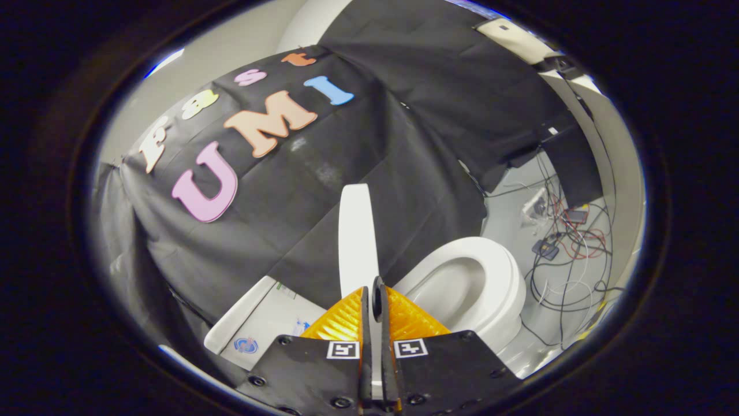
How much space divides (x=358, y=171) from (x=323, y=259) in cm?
41.9

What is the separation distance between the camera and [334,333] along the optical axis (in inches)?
3.06

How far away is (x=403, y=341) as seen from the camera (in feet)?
0.212

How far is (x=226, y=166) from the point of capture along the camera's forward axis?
539 millimetres

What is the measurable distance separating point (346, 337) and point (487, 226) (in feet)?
3.306

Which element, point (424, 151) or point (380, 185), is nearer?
point (380, 185)

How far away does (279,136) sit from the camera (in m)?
0.616

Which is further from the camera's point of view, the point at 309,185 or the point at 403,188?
the point at 403,188

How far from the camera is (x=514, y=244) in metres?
0.617

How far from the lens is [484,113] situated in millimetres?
747

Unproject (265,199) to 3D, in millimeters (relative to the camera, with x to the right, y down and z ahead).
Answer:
(-389, -66, 600)

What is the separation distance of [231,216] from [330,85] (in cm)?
83.7

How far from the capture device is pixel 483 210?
1014 mm

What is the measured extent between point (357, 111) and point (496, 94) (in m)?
0.766

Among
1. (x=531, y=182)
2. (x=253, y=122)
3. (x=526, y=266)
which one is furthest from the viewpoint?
(x=531, y=182)

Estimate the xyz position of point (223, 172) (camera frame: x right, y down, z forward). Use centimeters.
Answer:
(-57.4, -18.9, 53.4)

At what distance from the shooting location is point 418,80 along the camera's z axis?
2.542ft
